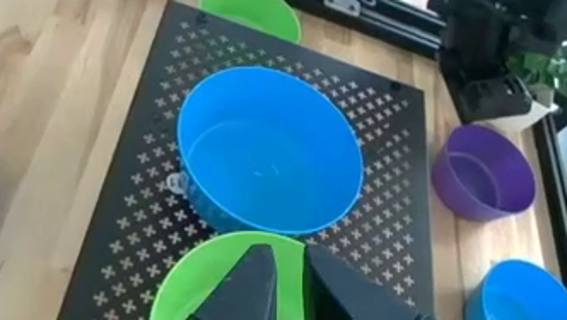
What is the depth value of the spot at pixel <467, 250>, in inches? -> Approximately 24.4 inches.
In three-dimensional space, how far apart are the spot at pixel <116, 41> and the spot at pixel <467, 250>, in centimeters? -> Approximately 44.3 centimeters.
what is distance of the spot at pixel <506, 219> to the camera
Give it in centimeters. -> Approximately 66.8 centimeters.
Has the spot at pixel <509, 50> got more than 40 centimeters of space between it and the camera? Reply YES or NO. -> YES.
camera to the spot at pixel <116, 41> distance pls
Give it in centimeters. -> Approximately 59.4 centimeters.
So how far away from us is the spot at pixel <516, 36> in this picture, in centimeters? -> Approximately 52.8 centimeters.
